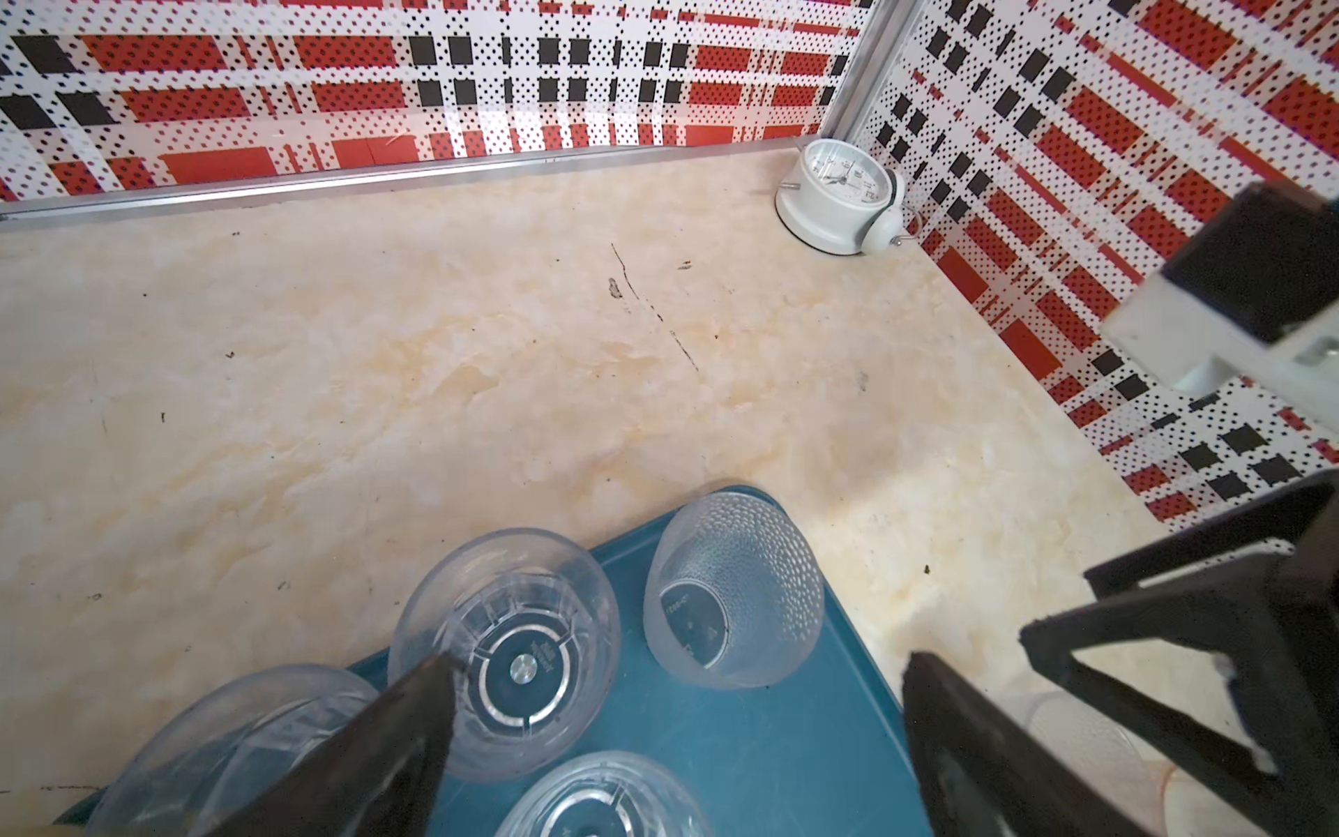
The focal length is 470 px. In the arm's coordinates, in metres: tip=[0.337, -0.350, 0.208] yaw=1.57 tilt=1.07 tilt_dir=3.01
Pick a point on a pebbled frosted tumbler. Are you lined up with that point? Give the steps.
Pebbled frosted tumbler: at (732, 614)
Spot straight below the gripper: (592, 723)
Error right in the image ≈ 0.079 m
Error up in the image ≈ 0.054 m
Image right, in the arm's axes = (cos(yaw), sin(yaw)) = (cos(1.57), sin(1.57)) = (0.001, 1.000)
Image up, in the arm's axes = (-sin(yaw), cos(yaw)) = (-1.000, 0.001)
Move = error right * image right + error up * image up = 0.079 * (0.001, 1.000) + 0.054 * (-1.000, 0.001) = (-0.054, 0.079) m
New position = tip + move = (0.337, -0.350) + (-0.054, 0.079) = (0.283, -0.271) m
Length of the move = sqrt((-0.054)^2 + 0.079^2) = 0.096 m
Lined up (within 0.02 m)? 0.096 >= 0.02, so no
